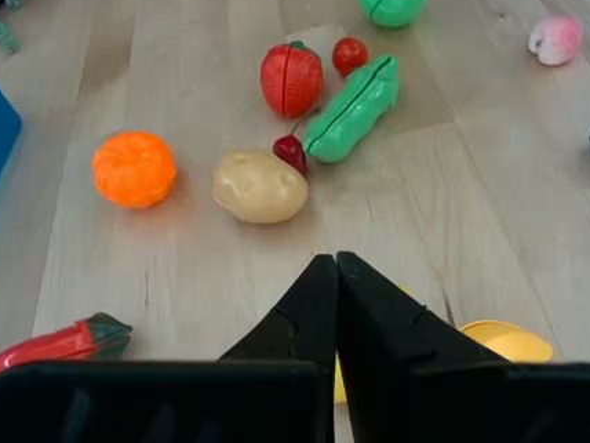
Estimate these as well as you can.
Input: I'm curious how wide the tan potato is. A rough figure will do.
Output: 2 in
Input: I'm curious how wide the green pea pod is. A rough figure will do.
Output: 1 in
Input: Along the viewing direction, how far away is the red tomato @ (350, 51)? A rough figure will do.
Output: 12 in
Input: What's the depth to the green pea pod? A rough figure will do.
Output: 11 in
